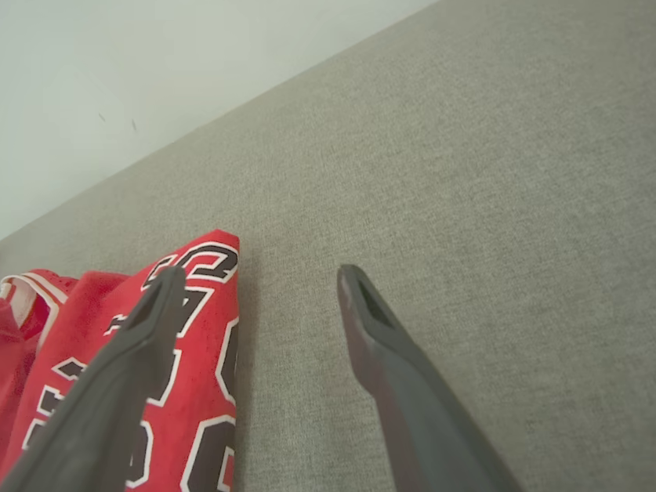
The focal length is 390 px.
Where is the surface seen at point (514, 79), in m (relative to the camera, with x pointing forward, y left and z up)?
(0.239, -0.105, 0.095)

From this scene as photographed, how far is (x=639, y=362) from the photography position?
13.3 centimetres

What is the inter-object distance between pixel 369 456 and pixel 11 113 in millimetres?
668

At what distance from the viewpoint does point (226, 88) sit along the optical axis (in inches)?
20.93

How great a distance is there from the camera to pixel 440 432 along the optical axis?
6.5 cm

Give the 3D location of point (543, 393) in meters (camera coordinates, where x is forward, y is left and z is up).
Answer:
(0.137, -0.072, -0.050)

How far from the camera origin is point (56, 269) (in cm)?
32.3

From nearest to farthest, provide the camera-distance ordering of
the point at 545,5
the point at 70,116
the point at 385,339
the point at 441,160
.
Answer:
the point at 385,339 → the point at 441,160 → the point at 545,5 → the point at 70,116

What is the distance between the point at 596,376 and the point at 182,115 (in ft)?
1.847

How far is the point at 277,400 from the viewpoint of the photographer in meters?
0.168

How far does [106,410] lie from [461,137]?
21.4cm

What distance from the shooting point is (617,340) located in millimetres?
139

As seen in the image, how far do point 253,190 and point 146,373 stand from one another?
0.677 ft

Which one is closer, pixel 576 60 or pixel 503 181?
pixel 503 181

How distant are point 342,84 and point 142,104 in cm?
35.6

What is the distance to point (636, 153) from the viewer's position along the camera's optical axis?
17.8 centimetres

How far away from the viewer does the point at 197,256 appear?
0.625 ft

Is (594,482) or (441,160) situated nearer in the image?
(594,482)

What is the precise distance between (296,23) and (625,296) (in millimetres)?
476

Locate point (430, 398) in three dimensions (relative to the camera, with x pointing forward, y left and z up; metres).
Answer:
(0.070, -0.018, -0.027)

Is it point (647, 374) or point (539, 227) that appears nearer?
point (647, 374)

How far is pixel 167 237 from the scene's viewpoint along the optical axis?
278 mm

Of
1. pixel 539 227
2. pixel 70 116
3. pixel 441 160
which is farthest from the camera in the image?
pixel 70 116
